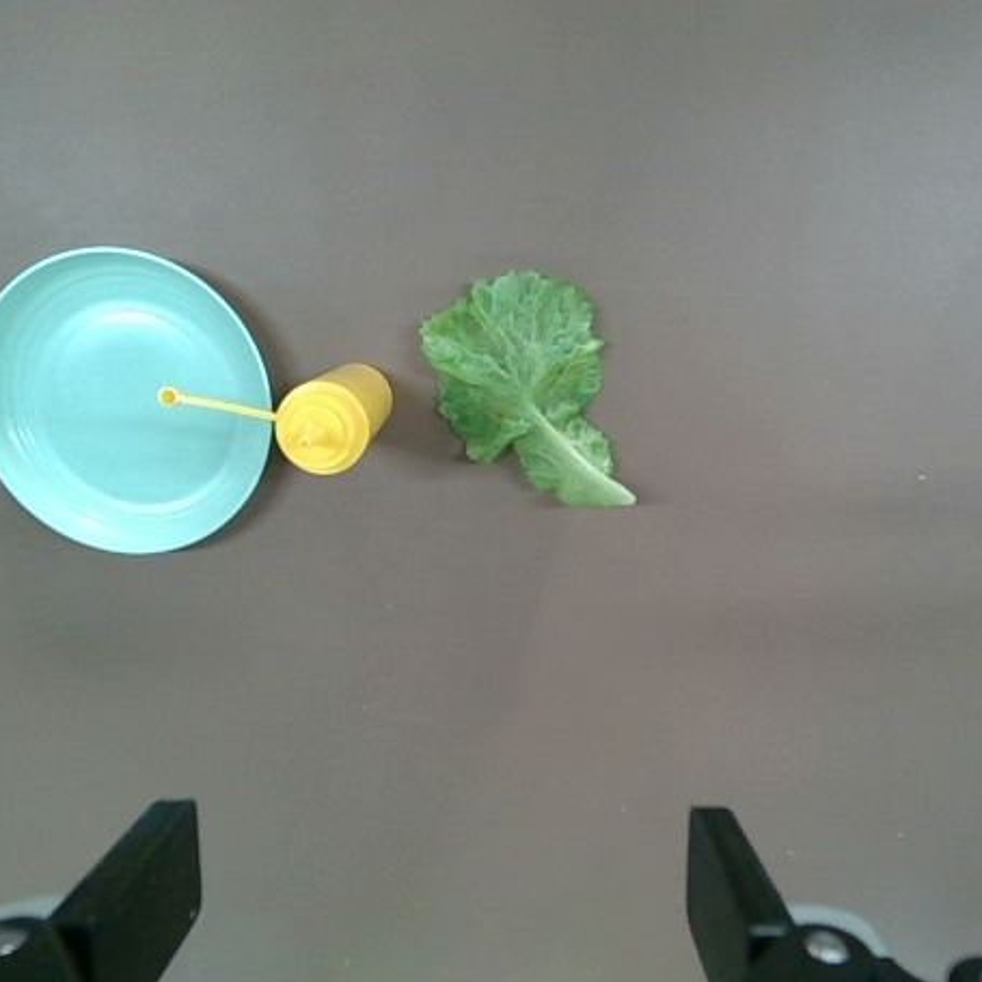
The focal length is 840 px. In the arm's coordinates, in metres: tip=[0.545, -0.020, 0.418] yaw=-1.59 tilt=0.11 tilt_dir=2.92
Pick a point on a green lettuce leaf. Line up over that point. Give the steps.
Green lettuce leaf: pixel (512, 350)
Going straight down, the gripper lands at: (497, 474)
Offset right in the image ≈ 0.011 m
Offset up in the image ≈ 0.084 m
Image right, in the arm's axes = (cos(yaw), sin(yaw)) = (cos(-1.59), sin(-1.59)) = (-0.019, -1.000)
Image up, in the arm's axes = (-sin(yaw), cos(yaw)) = (1.000, -0.019)
Move = offset right × image right + offset up × image up = 0.011 × (-0.019, -1.000) + 0.084 × (1.000, -0.019) = (0.084, -0.013) m
Target = tip + move = (0.545, -0.020) + (0.084, -0.013) = (0.629, -0.033) m
Length of the move = √(0.084² + (-0.013)²) = 0.085 m
Lined up before moving (within 0.02 m)? 0.085 ≥ 0.02, so no
